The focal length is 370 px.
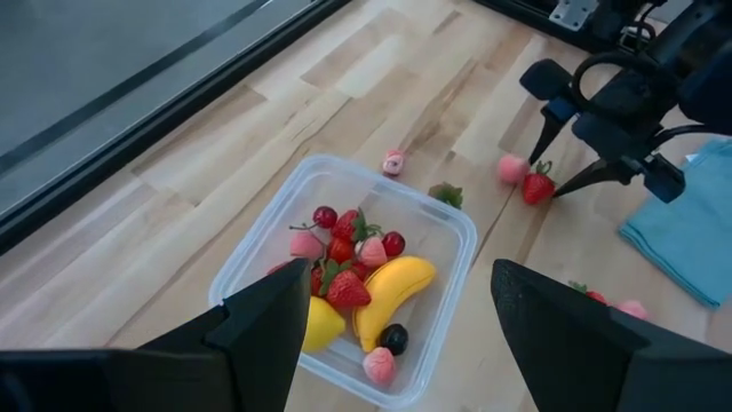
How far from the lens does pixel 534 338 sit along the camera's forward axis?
84 millimetres

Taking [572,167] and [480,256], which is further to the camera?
[572,167]

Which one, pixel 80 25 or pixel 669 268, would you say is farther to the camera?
pixel 80 25

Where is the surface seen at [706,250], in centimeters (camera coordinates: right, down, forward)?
(43.7, 5.2, 47.5)

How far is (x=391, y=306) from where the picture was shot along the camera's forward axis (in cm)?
35.6

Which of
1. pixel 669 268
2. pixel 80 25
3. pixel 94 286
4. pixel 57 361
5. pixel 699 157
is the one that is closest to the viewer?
pixel 57 361

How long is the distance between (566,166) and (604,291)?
0.604ft

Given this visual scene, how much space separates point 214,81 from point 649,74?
50.0cm

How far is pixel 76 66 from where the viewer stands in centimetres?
158.4

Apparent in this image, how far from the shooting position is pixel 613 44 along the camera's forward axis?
66.1 centimetres

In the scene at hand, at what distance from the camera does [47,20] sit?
170.5cm

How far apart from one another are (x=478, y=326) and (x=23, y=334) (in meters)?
0.420

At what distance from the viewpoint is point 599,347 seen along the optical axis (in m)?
0.064

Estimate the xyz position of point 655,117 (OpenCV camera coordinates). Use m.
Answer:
(0.261, -0.085, 0.334)

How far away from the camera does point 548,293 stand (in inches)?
3.18

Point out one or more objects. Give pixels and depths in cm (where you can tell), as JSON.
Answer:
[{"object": "red strawberry", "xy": [538, 187], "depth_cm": 45.8}, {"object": "yellow round fruit", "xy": [323, 324], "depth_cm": 32.0}, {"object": "yellow banana", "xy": [394, 291], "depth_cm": 35.8}, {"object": "clear tupperware", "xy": [451, 247]}, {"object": "pink fruit", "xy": [511, 169], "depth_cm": 47.0}]

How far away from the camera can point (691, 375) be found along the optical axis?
49 millimetres

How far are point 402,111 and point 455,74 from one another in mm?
131
